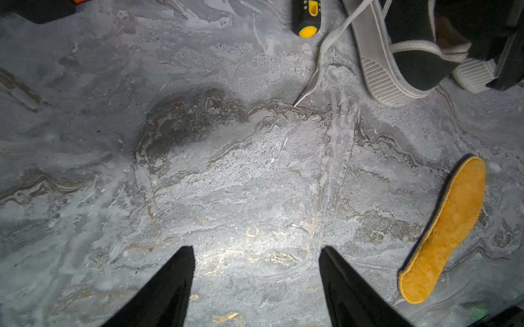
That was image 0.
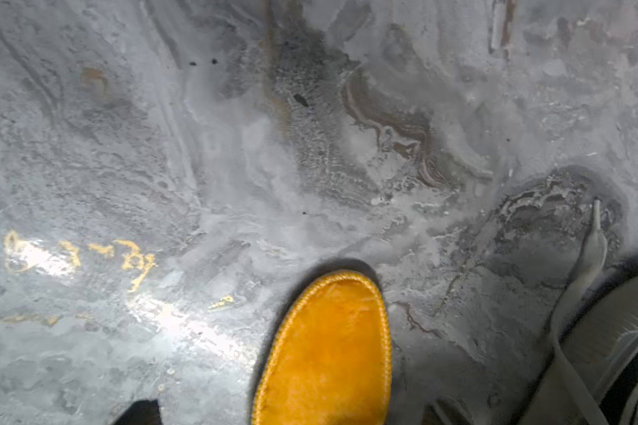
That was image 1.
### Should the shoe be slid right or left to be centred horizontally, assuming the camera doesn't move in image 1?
left

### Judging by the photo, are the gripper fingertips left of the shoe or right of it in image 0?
left

